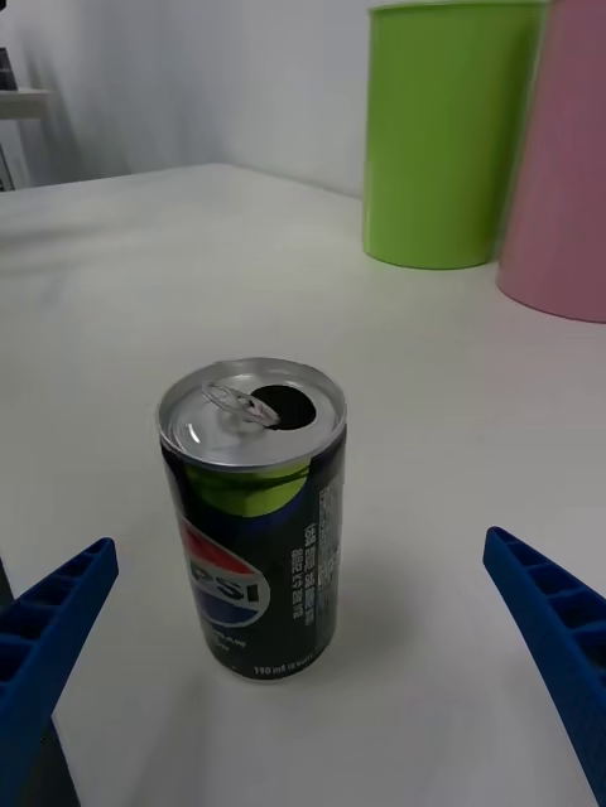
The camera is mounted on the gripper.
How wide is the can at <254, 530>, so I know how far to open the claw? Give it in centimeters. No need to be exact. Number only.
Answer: 5
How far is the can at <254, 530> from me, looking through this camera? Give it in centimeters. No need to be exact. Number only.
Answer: 13
